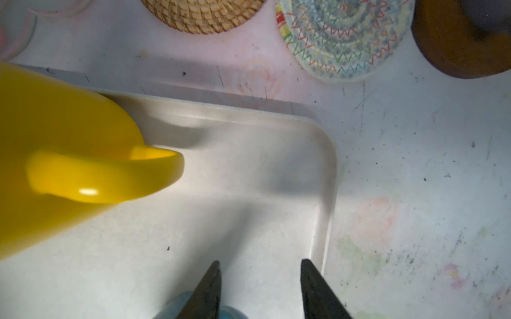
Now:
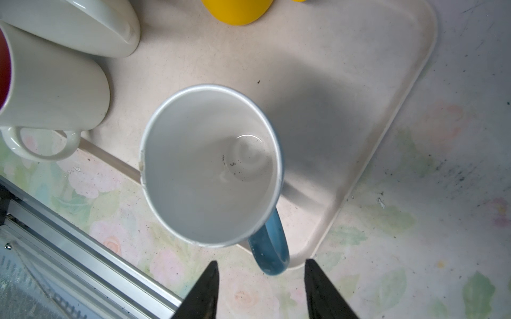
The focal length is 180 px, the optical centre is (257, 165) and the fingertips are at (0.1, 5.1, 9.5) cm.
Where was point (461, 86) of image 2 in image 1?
[379, 178]
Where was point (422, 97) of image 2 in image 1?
[348, 201]
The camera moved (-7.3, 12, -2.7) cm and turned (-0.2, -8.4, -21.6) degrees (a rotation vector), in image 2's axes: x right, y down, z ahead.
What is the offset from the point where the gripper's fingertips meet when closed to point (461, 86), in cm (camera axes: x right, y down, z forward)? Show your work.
Match in image 1: (379, 178)
Lens distortion: small
Without the rotation = (379, 178) rotated by (0.2, 8.4, 21.6) degrees = (406, 233)
Parallax in y = 233 - 86 = 147 px
Pixels from centre = 233 - 165 = 68 px
Depth = (focal length * move down - pixels from centre * move ahead) / parallax = (180 * 12 - 68 * (-2.7)) / 147 = (2160 - (-183.6)) / 147 = 2343.6 / 147 = 15.9 cm
Right of the camera: about 18.0 cm
Down from the camera: about -6.6 cm
From the fingertips = (right, down, depth) - fingertips = (18.0, -6.6, 15.9) - (0.1, 5.1, 9.5) = (17.9, -11.7, 6.4) cm
Would closing now pinch that exact spot? no
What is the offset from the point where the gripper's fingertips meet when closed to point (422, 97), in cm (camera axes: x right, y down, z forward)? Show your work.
Match in image 1: (348, 201)
Lens distortion: small
Without the rotation = (348, 201) rotated by (0.2, 8.4, 21.6) degrees = (361, 242)
Parallax in y = 242 - 97 = 145 px
Pixels from centre = 242 - 165 = 77 px
Depth = (focal length * move down - pixels from centre * move ahead) / parallax = (180 * 12 - 77 * (-2.7)) / 145 = (2160 - (-207.9)) / 145 = 2367.9 / 145 = 16.3 cm
Right of the camera: about 15.0 cm
Down from the camera: about -5.8 cm
From the fingertips = (right, down, depth) - fingertips = (15.0, -5.8, 16.3) - (0.1, 5.1, 9.5) = (14.9, -10.9, 6.8) cm
Would closing now pinch that exact spot? no
